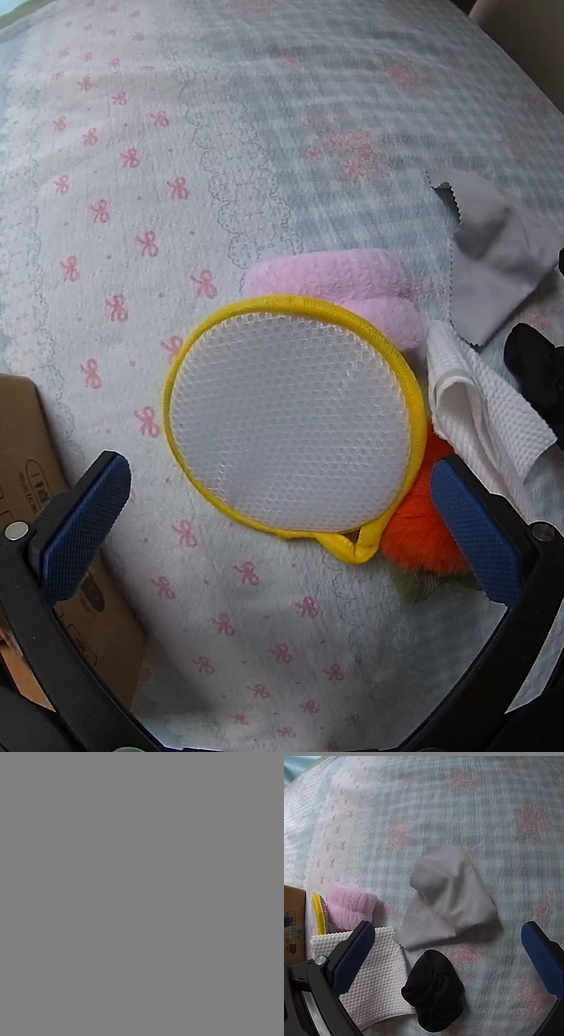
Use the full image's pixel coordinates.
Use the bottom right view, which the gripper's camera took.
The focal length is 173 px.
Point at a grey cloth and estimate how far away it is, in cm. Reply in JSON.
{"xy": [449, 901], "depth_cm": 16.0}
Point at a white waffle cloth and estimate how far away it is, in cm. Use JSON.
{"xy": [376, 969], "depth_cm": 15.4}
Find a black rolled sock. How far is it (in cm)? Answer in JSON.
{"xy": [435, 988], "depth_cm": 13.0}
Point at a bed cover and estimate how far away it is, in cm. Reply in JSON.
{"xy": [503, 794], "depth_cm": 19.7}
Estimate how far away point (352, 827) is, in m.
0.251
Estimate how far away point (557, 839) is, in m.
0.166
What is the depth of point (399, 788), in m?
0.244
